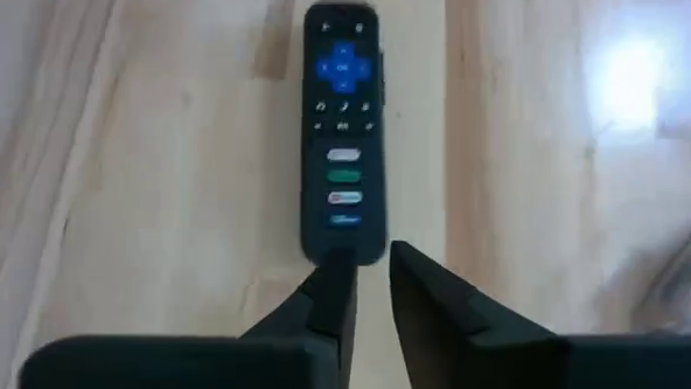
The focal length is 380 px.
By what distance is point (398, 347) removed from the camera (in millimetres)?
188

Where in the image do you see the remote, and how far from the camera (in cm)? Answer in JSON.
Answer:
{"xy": [342, 125], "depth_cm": 18.2}

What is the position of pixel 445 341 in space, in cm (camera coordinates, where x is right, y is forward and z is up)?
(1.7, 6.5, -2.5)

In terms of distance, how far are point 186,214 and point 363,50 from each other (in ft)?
0.401

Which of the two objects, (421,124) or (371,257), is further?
(421,124)

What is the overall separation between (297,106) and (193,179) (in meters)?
0.068

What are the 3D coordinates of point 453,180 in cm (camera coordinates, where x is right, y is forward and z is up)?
(6.1, 21.5, 0.8)

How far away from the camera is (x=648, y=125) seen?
24.3 cm

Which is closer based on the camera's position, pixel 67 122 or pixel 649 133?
pixel 67 122

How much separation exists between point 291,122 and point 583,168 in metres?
0.177

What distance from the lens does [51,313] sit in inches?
6.72

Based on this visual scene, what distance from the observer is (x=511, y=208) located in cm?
21.6

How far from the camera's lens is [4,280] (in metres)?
0.171

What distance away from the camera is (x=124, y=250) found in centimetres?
18.2

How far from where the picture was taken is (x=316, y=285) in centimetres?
7.6

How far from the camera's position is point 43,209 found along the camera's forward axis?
0.593 feet

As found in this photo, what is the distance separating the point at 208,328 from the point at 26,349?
3.07 inches
